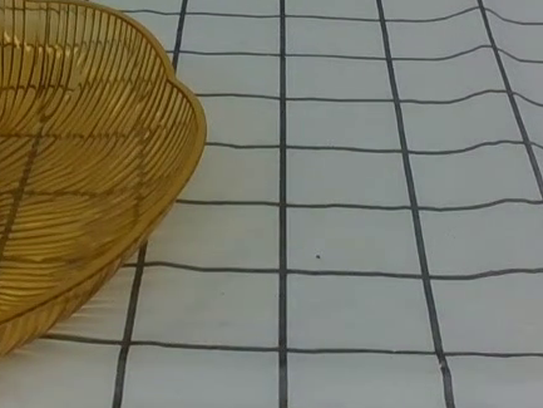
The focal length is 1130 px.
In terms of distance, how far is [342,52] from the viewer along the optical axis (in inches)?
20.33

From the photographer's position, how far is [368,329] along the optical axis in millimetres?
356

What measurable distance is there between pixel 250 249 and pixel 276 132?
8.1 cm

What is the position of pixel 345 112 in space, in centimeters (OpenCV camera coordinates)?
(3.1, -3.8, 47.0)

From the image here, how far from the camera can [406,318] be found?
361 millimetres

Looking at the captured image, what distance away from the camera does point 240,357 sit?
0.343 metres

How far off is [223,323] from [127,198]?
0.226 ft

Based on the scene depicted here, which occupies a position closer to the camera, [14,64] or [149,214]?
[149,214]

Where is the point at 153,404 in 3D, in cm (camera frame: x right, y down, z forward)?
(-3.4, 5.8, 32.6)

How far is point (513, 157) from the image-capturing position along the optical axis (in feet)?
1.458

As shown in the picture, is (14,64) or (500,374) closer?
(500,374)

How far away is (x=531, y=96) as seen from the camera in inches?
19.16

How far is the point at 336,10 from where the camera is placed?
55.3 cm

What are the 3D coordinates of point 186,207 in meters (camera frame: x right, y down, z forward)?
(-0.031, 0.001, 0.409)

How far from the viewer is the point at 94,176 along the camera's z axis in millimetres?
418

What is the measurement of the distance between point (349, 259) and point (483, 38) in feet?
0.614

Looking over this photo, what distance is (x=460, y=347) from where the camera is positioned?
350 millimetres

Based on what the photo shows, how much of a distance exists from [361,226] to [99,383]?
11.8 centimetres

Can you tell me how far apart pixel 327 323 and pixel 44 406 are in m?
0.092

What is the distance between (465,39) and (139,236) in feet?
0.805

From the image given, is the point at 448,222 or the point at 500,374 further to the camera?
the point at 448,222
